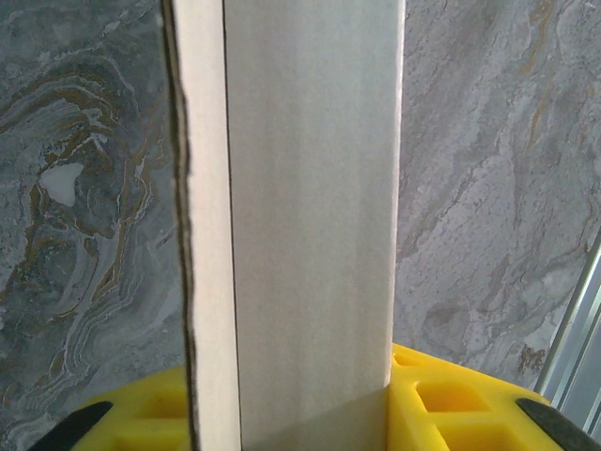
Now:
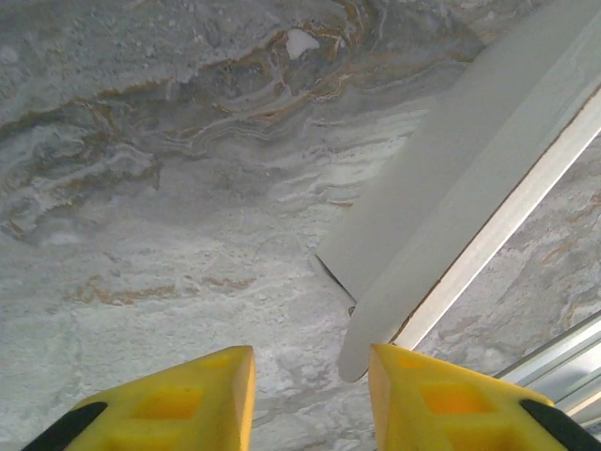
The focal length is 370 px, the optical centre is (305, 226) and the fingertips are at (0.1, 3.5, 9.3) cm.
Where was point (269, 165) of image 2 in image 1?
[159, 321]
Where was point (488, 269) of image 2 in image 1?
[475, 204]
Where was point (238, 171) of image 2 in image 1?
[136, 353]
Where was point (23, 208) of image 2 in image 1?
out of view
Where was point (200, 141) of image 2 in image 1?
[74, 362]
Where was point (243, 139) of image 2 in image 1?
[110, 323]
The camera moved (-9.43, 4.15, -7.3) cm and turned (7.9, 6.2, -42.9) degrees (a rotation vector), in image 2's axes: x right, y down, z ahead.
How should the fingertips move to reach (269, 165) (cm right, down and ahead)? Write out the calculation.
In image 1: (159, 321)
Lens distortion: small
With the camera's turn undone = (159, 321) rotated by (-7.9, -6.2, 42.9) degrees = (62, 227)
Disparity in x = 62 − 269 = -207 px
Pixels from centre = 62 − 305 = -243 px
Depth = (focal length × move right − pixels from centre × move ahead) ÷ disparity = (370 × (-9.43) − (-243) × (-7.3)) ÷ (-207) = (-3489.1 − 1773.9) ÷ (-207) = -5263 ÷ (-207) = 25.4 cm
Right of the camera = (x − centre x) × depth ÷ focal length = (269 − 305) × 25.4 ÷ 370 = -2.5 cm
Down from the camera = (y − centre y) × depth ÷ focal length = (165 − 226) × 25.4 ÷ 370 = -4.2 cm
Offset = (right, down, depth) − fingertips = (-2.5, -4.2, 25.4) − (0.1, 3.5, 9.3) = (-2.6, -7.7, 16.1) cm
Is that point where the fingertips would close? no
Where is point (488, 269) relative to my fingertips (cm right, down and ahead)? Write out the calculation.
In image 1: (475, 204)
Lens distortion: small
With the camera's turn undone = (475, 204) rotated by (-7.9, -6.2, 42.9) degrees = (388, 356)
Disparity in x = 388 − 488 = -100 px
Pixels from centre = 388 − 305 = 83 px
Depth = (focal length × move right − pixels from centre × move ahead) ÷ disparity = (370 × (-9.43) − 83 × (-7.3)) ÷ (-100) = (-3489.1 − (-605.9)) ÷ (-100) = -2883.2 ÷ (-100) = 28.8 cm
Right of the camera ≈ 14.4 cm
Down from the camera ≈ 3.4 cm
Offset = (right, down, depth) − fingertips = (14.4, 3.4, 28.8) − (0.1, 3.5, 9.3) = (14.3, -0.1, 19.5) cm
Is that point where the fingertips would close? no
